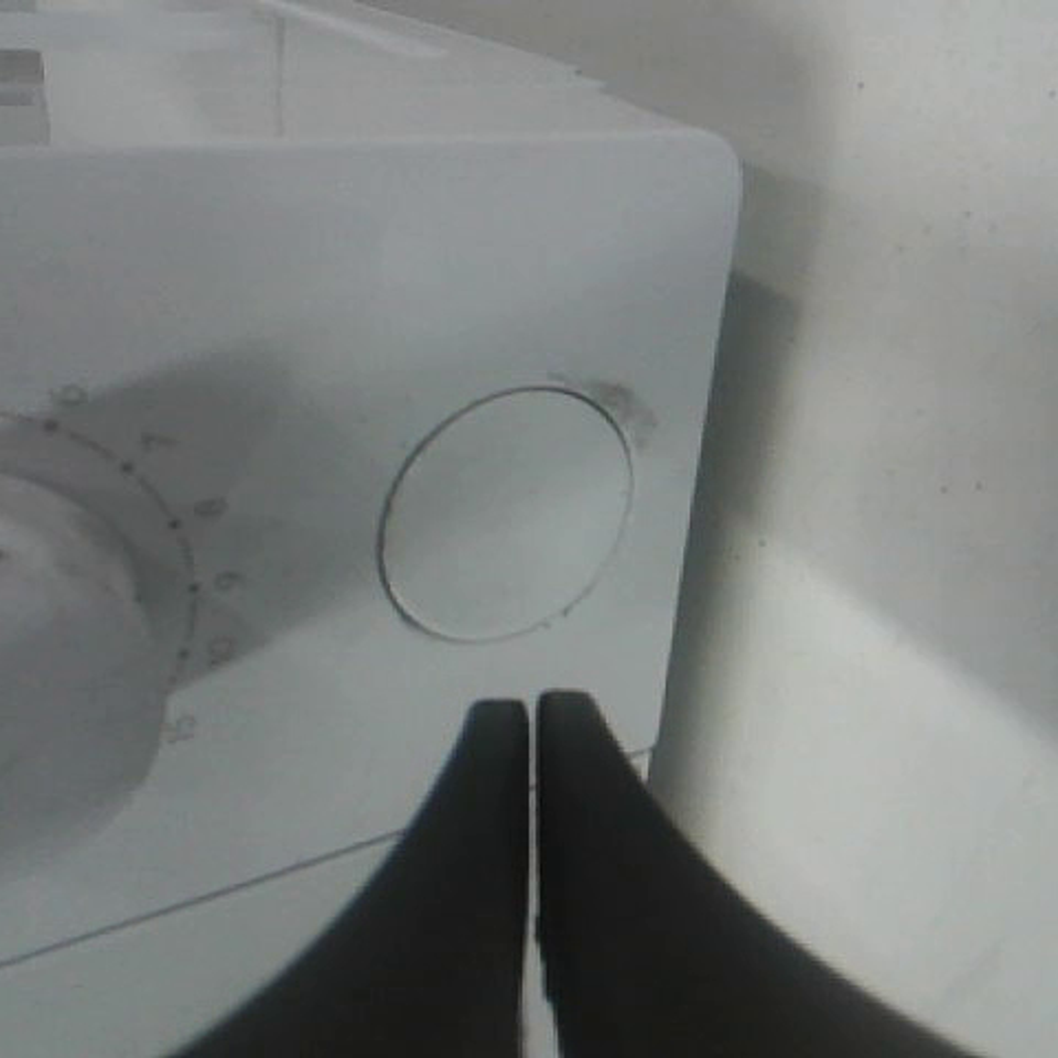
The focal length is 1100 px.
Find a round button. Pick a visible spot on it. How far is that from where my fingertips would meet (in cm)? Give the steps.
Where the fingertips would meet: at (512, 774), depth ~ 12.0 cm
Round button: at (508, 505), depth ~ 13.0 cm
Ahead = object depth - fingertip depth = 13.0 - 12.0 = 1.0 cm
Right of the fingertips ~ -0.1 cm
Down from the fingertips ~ -2.9 cm
Straight-line distance = sqrt(ahead**2 + right**2 + down**2) = sqrt(1.0**2 + (-0.1)**2 + (-2.9)**2) = 3.1 cm
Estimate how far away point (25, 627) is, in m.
0.094
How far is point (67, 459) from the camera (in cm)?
10.5
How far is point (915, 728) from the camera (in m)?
0.136
